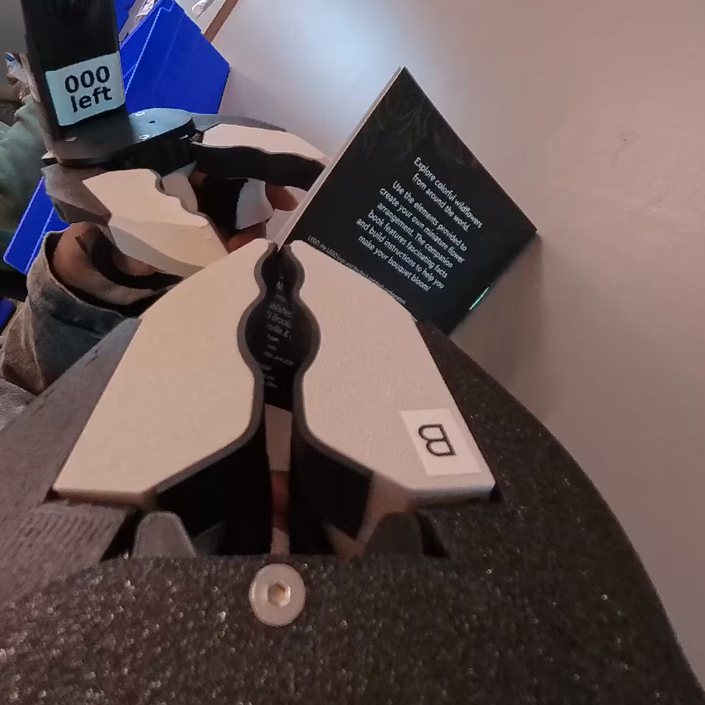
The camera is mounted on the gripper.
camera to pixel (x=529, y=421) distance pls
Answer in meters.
0.083 m
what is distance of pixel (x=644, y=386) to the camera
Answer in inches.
6.6 in
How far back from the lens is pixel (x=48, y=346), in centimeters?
26.5 cm
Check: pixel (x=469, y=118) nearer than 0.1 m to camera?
No
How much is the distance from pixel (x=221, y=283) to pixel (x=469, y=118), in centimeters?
20.5 cm
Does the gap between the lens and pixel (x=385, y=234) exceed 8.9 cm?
Yes
